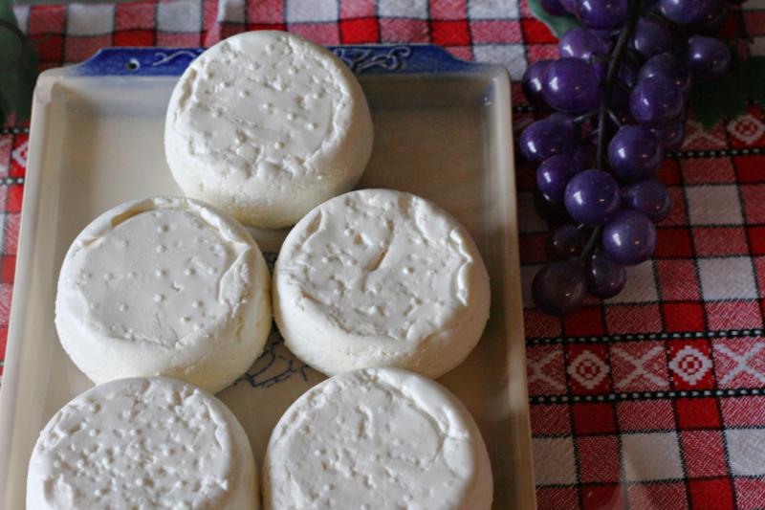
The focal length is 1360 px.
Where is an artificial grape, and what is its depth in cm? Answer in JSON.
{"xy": [572, 86], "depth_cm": 67.4}
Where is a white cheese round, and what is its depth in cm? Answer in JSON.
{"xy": [143, 452], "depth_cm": 60.1}
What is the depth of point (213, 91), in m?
0.686
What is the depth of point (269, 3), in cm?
79.7
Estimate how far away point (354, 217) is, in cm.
65.9
